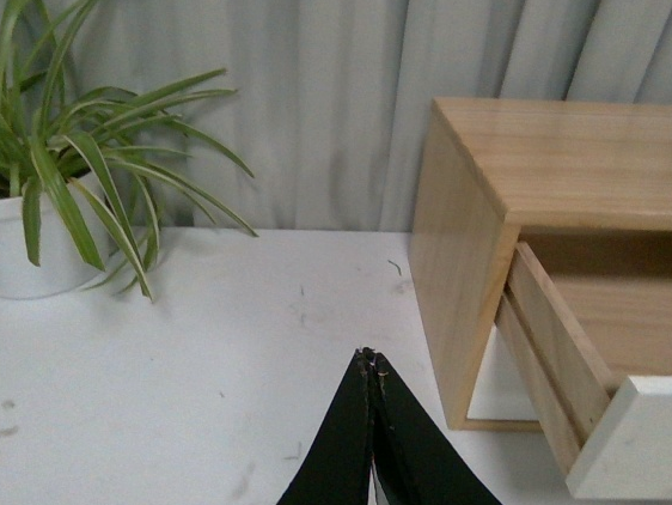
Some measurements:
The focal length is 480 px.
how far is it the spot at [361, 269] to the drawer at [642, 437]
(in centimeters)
41.7 centimetres.
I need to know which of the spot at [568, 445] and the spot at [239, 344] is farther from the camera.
The spot at [239, 344].
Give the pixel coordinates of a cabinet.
[535, 183]
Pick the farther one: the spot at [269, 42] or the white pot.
The spot at [269, 42].
